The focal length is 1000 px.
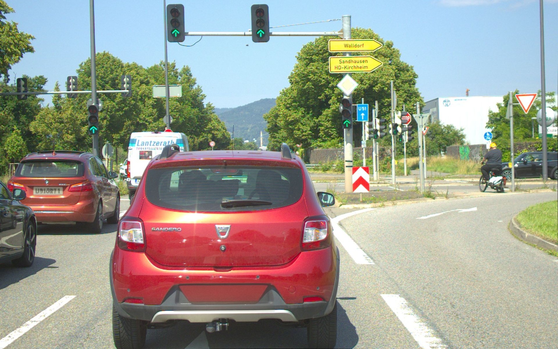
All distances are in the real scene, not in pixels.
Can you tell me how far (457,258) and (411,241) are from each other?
2910 millimetres

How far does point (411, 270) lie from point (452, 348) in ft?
17.9

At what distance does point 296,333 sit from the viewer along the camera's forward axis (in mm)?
7253

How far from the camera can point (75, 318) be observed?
9.31 meters

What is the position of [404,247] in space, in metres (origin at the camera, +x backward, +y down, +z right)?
(-16.37, 1.25, 2.09)

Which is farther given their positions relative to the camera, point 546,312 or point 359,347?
point 546,312

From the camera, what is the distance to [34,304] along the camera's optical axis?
33.2 ft

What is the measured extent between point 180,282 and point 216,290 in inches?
10.5

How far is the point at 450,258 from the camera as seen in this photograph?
14587 millimetres

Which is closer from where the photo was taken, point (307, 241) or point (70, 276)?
point (307, 241)

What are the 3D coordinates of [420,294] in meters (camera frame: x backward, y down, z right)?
(-10.90, 1.34, 1.58)

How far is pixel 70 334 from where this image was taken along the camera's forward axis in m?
8.45

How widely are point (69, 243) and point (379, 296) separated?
312 inches

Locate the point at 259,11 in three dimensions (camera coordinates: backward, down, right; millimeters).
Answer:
(-36845, -5871, -631)

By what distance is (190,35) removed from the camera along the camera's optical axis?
36.9 metres

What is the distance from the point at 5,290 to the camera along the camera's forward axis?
439 inches

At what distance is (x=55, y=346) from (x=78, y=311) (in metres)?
1.80

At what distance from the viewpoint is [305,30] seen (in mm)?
37238

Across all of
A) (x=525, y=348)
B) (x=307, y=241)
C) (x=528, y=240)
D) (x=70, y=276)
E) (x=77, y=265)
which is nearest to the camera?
(x=307, y=241)

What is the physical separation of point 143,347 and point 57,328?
5.72 feet

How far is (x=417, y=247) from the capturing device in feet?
53.3

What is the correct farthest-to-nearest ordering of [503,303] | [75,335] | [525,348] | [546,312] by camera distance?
[503,303], [546,312], [75,335], [525,348]

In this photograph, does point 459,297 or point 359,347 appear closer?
point 359,347
